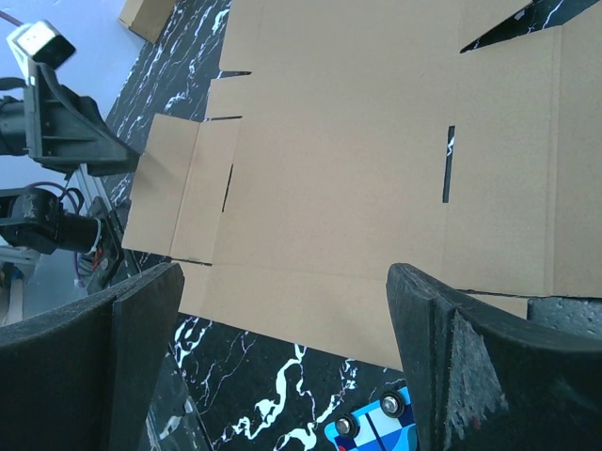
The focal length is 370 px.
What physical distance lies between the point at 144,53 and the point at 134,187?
1.357 feet

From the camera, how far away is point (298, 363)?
310 mm

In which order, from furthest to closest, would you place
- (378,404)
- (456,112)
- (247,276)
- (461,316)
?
(247,276), (456,112), (378,404), (461,316)

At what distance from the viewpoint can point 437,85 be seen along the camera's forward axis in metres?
0.290

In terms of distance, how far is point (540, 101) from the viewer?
0.782 ft

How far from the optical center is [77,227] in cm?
59.0

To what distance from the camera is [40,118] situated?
0.373 metres

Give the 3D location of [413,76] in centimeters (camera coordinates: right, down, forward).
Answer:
(9.3, -12.7, 30.6)

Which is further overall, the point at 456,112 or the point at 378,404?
the point at 456,112

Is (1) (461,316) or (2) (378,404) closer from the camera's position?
(1) (461,316)

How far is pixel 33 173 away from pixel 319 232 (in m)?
0.783

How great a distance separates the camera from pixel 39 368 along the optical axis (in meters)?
0.071

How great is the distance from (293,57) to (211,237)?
0.226 meters

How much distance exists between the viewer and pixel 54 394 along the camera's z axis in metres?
0.074

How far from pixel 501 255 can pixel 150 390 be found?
21.0cm

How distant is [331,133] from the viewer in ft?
1.150

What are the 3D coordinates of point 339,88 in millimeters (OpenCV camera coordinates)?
(36, -136, 359)

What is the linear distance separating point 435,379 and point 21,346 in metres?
0.095

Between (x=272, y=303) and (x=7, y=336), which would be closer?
(x=7, y=336)

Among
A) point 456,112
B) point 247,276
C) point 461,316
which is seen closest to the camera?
point 461,316

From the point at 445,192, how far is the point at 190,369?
12.45 inches

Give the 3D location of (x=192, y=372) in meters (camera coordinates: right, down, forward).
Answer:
(-0.118, 0.154, 0.396)

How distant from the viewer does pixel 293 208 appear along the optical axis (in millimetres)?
359
